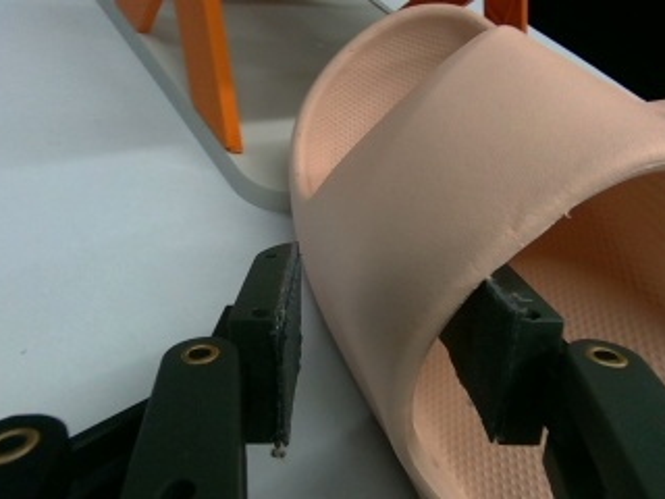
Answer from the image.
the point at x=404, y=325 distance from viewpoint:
3.3 inches
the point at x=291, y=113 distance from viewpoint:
9.5 inches
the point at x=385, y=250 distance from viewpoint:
3.6 inches
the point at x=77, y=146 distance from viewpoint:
7.6 inches
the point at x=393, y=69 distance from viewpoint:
6.8 inches
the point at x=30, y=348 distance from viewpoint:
5.2 inches
